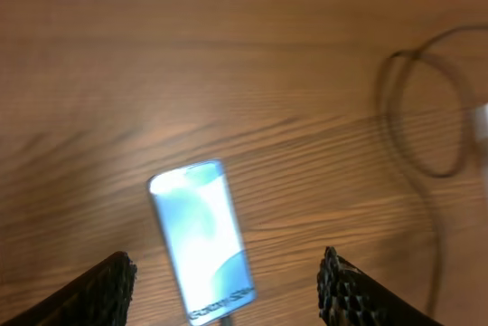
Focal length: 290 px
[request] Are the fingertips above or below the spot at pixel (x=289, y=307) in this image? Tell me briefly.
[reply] In the image, the fingertips are above the spot at pixel (x=289, y=307).
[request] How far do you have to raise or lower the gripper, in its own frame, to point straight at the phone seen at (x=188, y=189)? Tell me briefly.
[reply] Move the gripper 8.2 cm down.
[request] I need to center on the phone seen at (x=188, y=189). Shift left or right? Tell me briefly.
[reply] The answer is left.
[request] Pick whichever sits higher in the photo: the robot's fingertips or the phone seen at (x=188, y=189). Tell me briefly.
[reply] In the photo, the phone seen at (x=188, y=189) appears higher than the robot's fingertips.
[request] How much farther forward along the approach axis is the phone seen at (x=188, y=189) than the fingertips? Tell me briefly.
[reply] Approximately 18.3 cm.
